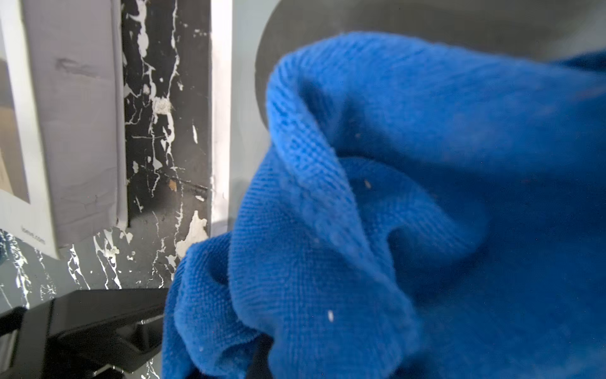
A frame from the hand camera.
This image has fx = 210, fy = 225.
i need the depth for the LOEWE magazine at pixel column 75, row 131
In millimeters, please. About 129 mm from the camera.
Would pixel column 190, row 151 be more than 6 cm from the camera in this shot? yes
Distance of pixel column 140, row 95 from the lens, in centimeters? 13.5 cm, roughly.
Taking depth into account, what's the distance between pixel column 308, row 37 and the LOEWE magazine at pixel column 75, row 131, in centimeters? Around 14.6 cm, point to point.
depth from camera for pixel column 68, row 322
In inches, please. Estimated at 3.1 in.
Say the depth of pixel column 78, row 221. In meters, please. Around 0.138 m.
